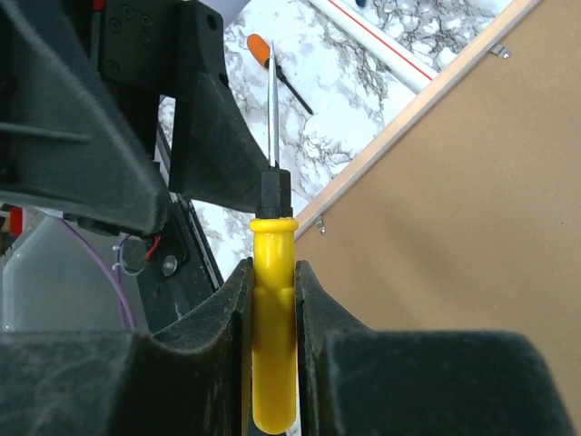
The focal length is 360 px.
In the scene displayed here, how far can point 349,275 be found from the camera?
34.6 centimetres

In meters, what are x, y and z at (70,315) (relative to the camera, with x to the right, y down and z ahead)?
(-0.399, 0.170, 0.630)

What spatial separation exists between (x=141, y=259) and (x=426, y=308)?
0.444 meters

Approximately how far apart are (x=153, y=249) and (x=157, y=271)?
37 millimetres

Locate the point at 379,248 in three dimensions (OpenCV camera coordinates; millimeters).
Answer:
(81, 26, 334)

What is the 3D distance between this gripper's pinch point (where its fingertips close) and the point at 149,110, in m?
0.112

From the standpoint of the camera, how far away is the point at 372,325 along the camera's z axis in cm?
32.1

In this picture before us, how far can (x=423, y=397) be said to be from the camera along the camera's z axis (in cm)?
3.0

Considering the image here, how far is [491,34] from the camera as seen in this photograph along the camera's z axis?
304mm

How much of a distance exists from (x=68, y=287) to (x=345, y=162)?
576mm

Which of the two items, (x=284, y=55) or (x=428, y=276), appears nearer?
(x=428, y=276)

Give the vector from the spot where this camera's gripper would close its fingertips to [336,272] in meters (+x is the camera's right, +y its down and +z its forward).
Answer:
(0.049, 0.032, 0.207)

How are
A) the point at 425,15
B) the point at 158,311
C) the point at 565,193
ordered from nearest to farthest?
the point at 565,193 → the point at 425,15 → the point at 158,311

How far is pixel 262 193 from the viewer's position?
0.133 m

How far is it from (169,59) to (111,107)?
0.089 m

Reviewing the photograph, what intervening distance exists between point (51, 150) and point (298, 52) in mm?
456

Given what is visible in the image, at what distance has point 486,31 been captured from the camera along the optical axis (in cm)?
30.8

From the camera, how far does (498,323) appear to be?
26.3 centimetres

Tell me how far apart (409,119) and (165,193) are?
28.8 centimetres

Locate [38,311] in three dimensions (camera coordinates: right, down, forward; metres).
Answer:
(-0.506, 0.180, 0.698)

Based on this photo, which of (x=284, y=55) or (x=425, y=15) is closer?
(x=425, y=15)

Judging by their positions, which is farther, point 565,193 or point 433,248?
point 433,248

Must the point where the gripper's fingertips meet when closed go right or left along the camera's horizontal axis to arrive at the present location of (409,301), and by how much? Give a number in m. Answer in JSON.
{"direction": "right", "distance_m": 0.106}

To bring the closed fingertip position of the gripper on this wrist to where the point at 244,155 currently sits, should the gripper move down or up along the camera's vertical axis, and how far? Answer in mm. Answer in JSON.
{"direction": "up", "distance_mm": 49}

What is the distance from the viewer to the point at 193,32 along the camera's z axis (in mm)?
177

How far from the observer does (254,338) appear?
105mm

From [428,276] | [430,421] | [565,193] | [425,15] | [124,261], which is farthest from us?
[124,261]
